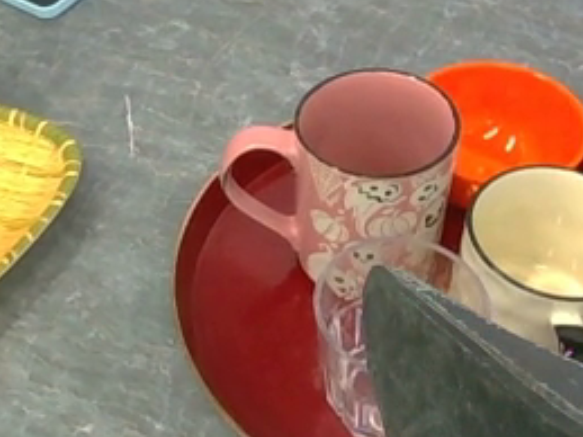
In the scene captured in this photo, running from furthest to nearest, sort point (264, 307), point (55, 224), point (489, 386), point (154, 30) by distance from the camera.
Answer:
point (154, 30) > point (55, 224) > point (264, 307) > point (489, 386)

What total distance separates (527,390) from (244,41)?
0.65 metres

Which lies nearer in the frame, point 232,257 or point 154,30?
point 232,257

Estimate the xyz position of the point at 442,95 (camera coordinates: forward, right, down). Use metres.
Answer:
(0.499, 0.080, -0.068)

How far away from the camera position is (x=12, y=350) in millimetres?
534

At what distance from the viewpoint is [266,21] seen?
74.2 cm

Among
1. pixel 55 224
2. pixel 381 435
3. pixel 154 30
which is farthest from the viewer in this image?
pixel 154 30

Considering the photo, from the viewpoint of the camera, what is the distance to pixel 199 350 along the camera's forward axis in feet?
1.72

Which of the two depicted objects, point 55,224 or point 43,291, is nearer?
point 43,291

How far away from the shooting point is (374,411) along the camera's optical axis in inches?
19.60

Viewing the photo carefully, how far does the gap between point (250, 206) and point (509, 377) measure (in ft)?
1.41

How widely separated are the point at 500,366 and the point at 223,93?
1.962 ft

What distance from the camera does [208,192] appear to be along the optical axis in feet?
1.91

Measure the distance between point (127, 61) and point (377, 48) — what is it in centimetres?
20.2

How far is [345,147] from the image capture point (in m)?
0.49

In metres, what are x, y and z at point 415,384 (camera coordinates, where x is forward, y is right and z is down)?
(0.128, 0.016, 0.023)

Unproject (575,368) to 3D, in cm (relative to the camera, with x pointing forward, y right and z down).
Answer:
(10.6, 3.1, 1.7)

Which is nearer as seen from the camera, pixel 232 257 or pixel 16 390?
pixel 16 390

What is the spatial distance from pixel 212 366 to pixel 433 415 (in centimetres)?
40.8

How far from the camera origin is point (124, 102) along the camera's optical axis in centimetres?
68.0

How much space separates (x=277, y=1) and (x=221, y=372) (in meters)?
0.37

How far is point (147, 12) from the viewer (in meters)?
0.76

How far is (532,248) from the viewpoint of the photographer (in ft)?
1.77
